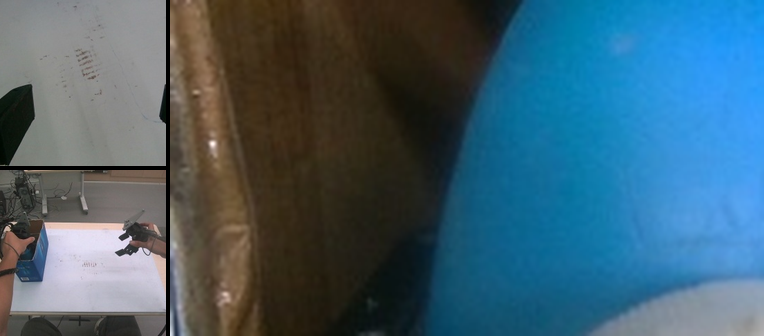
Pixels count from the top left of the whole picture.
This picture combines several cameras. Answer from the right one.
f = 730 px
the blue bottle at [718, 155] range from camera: 6.7 cm
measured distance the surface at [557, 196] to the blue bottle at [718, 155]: 1.6 cm
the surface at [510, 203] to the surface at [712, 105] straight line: 2.3 cm
